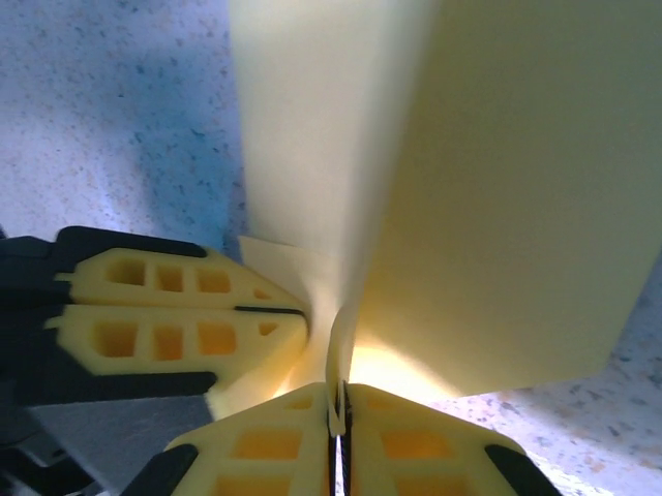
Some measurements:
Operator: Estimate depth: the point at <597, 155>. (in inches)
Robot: 2.5 inches
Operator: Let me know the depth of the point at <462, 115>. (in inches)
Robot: 2.9 inches
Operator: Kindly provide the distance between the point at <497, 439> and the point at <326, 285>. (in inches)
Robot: 2.4 inches
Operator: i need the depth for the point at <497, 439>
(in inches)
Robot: 2.5 inches
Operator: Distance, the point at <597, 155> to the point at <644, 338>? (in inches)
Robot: 1.3 inches
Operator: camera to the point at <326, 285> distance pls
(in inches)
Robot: 4.5 inches
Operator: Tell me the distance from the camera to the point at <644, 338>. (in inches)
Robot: 2.8 inches
